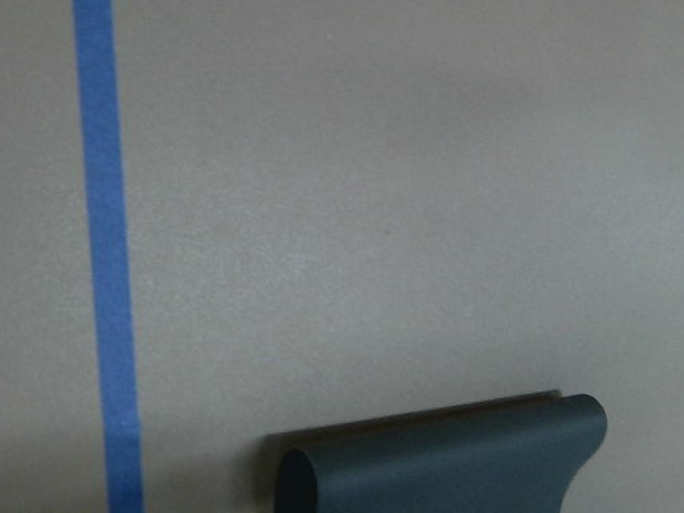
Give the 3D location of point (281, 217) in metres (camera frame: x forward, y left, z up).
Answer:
(0.205, 0.020, 0.013)

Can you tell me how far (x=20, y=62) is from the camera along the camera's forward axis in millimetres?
157

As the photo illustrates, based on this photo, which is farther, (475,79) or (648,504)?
(648,504)

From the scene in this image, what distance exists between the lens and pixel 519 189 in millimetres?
277

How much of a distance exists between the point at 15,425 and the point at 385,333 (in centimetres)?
12.9

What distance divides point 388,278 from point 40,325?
4.80 inches

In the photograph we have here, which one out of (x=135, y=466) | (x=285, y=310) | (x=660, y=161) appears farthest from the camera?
(x=660, y=161)

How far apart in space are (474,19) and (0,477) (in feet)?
0.76

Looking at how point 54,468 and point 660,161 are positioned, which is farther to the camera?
point 660,161

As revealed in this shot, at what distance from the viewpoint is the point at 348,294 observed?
22.3 centimetres

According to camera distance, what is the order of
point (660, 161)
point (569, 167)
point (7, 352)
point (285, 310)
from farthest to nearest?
point (660, 161) > point (569, 167) > point (285, 310) > point (7, 352)

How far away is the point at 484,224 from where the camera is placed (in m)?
0.26

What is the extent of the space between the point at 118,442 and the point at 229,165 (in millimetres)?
89

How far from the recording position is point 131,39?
173 millimetres

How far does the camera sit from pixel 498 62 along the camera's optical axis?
0.863 feet

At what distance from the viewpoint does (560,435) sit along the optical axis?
0.908 feet

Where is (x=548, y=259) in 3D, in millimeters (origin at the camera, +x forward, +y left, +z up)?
(293, -99, -2)

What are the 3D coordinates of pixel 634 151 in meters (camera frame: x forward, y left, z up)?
(0.332, -0.158, 0.057)

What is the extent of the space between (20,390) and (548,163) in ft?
0.77

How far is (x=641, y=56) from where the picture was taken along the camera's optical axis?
1.079 ft

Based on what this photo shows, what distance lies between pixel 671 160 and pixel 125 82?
0.31 meters

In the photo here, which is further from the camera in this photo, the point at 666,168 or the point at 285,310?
the point at 666,168

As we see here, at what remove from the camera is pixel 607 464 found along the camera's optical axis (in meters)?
0.34
